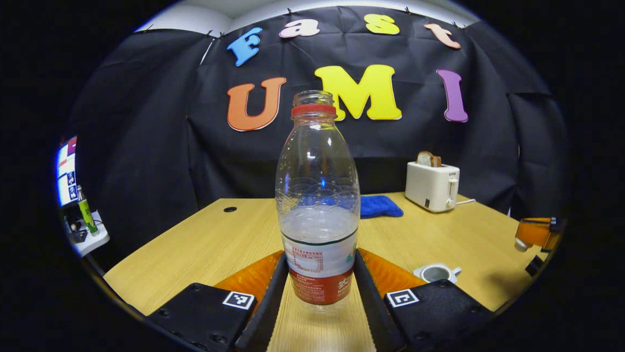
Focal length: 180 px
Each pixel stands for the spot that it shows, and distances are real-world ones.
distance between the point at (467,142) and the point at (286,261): 87.7 centimeters
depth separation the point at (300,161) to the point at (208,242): 26.1 centimeters
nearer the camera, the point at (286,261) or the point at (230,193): The point at (286,261)
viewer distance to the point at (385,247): 32.1 centimeters
